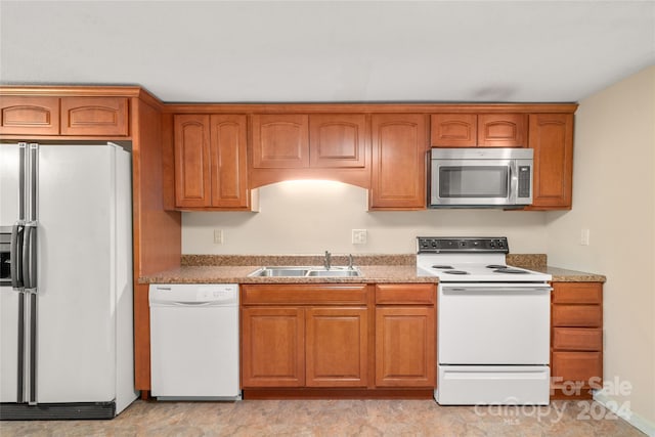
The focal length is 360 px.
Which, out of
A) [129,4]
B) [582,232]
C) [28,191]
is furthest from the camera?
[582,232]

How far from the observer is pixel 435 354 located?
8.21ft

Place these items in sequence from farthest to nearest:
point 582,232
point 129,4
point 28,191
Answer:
point 582,232
point 28,191
point 129,4

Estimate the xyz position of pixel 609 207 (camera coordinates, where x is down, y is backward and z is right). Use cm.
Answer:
(-8, -245, 195)

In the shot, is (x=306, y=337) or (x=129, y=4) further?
(x=306, y=337)

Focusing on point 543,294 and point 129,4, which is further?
point 543,294

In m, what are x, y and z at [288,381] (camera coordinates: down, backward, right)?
(1.15, -2.50, -0.28)

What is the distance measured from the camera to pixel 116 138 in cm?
244

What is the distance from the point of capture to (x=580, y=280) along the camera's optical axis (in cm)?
249

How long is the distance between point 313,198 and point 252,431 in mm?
1794

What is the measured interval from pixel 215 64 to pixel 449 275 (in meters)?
2.04

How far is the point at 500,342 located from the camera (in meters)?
2.44

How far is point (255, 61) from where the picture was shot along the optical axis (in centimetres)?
207

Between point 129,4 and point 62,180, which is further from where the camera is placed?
point 62,180

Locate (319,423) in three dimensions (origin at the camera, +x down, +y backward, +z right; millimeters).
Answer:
(1297, -2250, -49)

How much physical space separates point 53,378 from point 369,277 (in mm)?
2125

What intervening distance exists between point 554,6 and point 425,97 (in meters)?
1.15

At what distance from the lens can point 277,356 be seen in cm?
250

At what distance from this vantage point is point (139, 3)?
153 centimetres

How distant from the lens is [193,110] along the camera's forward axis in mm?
2766

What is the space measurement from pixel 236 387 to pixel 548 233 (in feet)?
9.31

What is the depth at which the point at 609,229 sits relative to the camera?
8.04 ft

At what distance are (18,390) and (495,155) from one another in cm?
365
